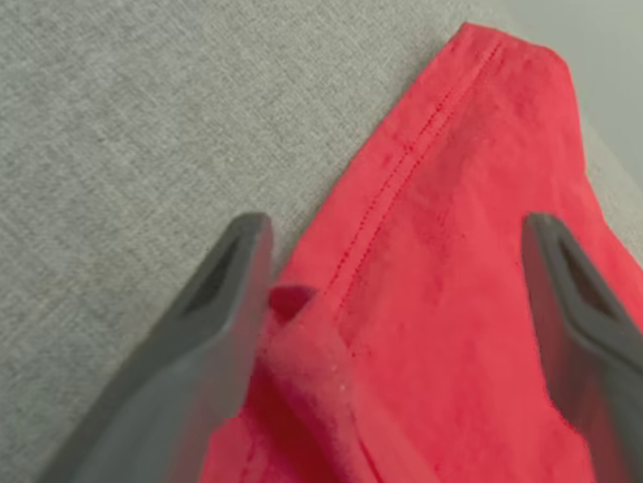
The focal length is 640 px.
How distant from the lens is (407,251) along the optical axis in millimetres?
174

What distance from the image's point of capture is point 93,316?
126 mm

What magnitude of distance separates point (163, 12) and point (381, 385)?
0.108m

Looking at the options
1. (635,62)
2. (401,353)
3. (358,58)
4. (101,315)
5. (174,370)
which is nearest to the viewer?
(174,370)

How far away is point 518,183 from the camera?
0.208 meters

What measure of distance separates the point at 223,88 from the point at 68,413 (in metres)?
0.088

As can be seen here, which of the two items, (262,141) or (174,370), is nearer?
(174,370)

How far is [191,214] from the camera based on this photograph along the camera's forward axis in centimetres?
14.7

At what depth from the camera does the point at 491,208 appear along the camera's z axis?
7.74 inches

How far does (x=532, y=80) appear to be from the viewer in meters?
0.227

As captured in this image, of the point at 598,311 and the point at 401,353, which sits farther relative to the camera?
the point at 401,353

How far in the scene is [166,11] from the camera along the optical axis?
165 millimetres

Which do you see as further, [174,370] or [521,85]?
[521,85]

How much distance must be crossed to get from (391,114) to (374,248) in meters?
0.053

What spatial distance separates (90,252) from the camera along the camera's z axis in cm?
13.0

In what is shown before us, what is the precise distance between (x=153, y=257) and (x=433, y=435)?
79 millimetres

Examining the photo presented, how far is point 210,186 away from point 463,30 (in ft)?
0.436

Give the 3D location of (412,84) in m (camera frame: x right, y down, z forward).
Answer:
(0.032, -0.054, 0.212)

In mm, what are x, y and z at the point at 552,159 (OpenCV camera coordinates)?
(84, -30, 224)

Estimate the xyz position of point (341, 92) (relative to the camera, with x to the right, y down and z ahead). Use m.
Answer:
(0.007, -0.047, 0.195)

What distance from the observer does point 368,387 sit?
147 mm

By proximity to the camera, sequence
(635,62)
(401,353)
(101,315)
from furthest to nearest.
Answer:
(635,62) > (401,353) > (101,315)
